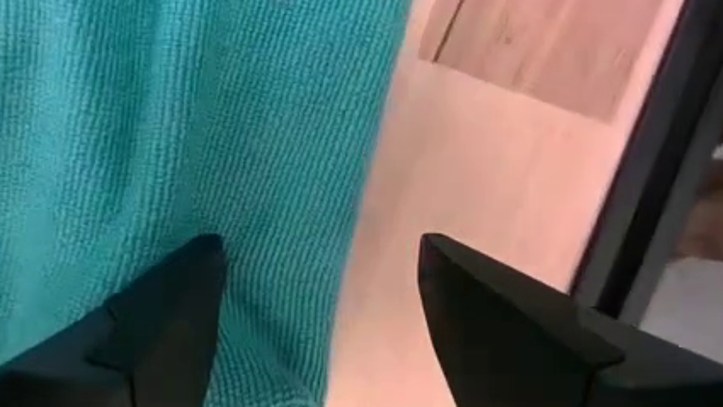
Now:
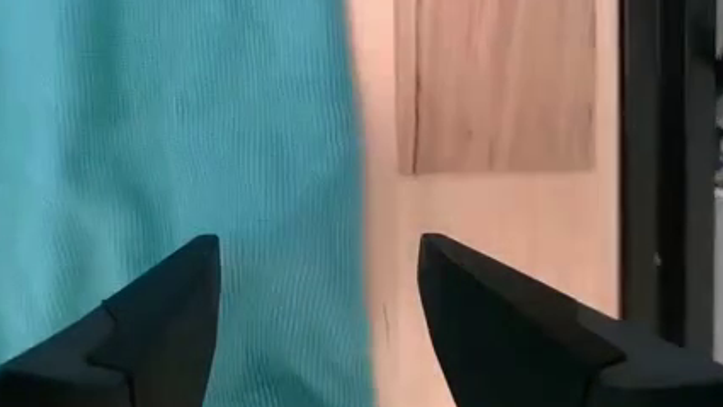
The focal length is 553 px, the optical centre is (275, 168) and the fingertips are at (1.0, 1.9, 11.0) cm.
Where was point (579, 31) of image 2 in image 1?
out of view
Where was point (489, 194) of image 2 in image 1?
[503, 108]
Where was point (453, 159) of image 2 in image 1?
[481, 59]
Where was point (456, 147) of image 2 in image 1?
[490, 47]
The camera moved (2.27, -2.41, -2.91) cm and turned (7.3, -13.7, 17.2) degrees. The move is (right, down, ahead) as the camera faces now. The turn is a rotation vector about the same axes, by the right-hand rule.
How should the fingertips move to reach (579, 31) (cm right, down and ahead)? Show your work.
Match in image 1: out of view, so can't triangulate
Depth ≈ 14.0 cm
Right of the camera = (x - centre x) × depth / focal length = (579 - 275) × 14.0 / 553 = 7.7 cm
Down from the camera = (y - centre y) × depth / focal length = (31 - 168) × 14.0 / 553 = -3.5 cm
From the fingertips = (right, down, depth) - fingertips = (7.7, -3.5, 14.0) - (1.0, 1.9, 11.0) = (6.7, -5.4, 3.0) cm
Between the fingers? no
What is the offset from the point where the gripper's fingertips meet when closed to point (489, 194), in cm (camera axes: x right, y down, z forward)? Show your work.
Match in image 1: (503, 108)
Lens distortion: small
Corrected for the turn = (503, 108) rotated by (-7.3, 13.7, -17.2) degrees = (649, 81)
Disparity in x = 649 - 489 = 160 px
Pixels from centre = 649 - 275 = 374 px
Depth = (focal length × move right - pixels from centre × move ahead) / disparity = (553 × 2.27 - 374 × (-2.91)) / 160 = (1255.31 - (-1088.34)) / 160 = 2343.65 / 160 = 14.6 cm
Right of the camera = (x - centre x) × depth / focal length = (489 - 275) × 14.6 / 553 = 5.6 cm
Down from the camera = (y - centre y) × depth / focal length = (194 - 168) × 14.6 / 553 = 0.7 cm
From the fingertips = (right, down, depth) - fingertips = (5.6, 0.7, 14.6) - (1.0, 1.9, 11.0) = (4.6, -1.2, 3.6) cm
Between the fingers? no
